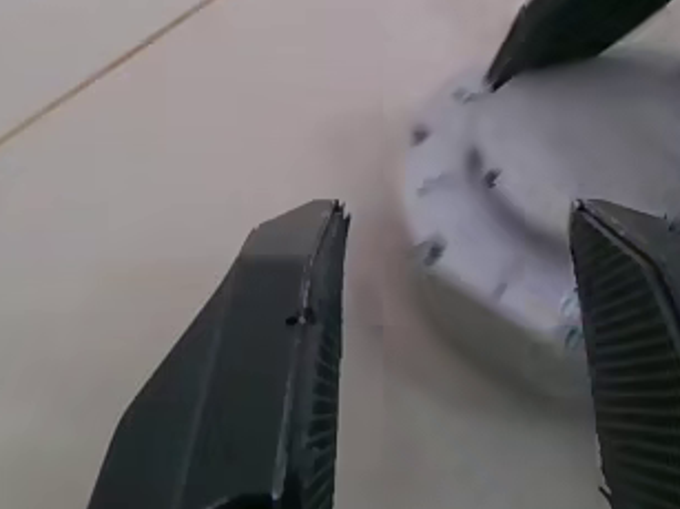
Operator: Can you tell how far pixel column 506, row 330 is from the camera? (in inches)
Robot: 7
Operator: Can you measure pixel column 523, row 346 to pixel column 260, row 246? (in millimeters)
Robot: 104
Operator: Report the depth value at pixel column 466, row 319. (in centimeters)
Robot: 19
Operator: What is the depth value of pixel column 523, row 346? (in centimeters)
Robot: 18
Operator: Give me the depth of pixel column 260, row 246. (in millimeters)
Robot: 84
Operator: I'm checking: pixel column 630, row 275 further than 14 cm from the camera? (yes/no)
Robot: No
